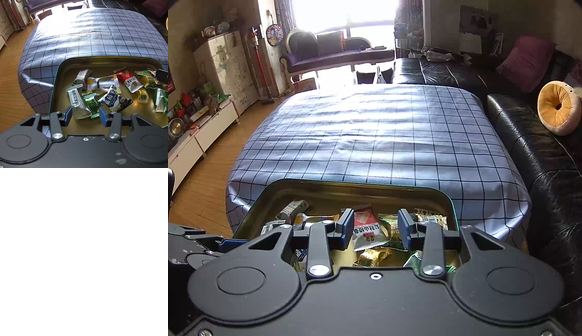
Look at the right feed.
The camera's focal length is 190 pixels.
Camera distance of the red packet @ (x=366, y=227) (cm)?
About 25.8 centimeters.
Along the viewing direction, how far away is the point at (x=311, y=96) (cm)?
It's about 59.7 centimeters away.
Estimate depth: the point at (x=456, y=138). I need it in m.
I'd say 0.387 meters.
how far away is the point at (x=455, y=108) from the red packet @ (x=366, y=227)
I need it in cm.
It comes to 39.5 centimeters.
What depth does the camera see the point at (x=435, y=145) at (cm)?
I'd estimate 37.8 centimeters.
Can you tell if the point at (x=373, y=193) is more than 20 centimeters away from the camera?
Yes
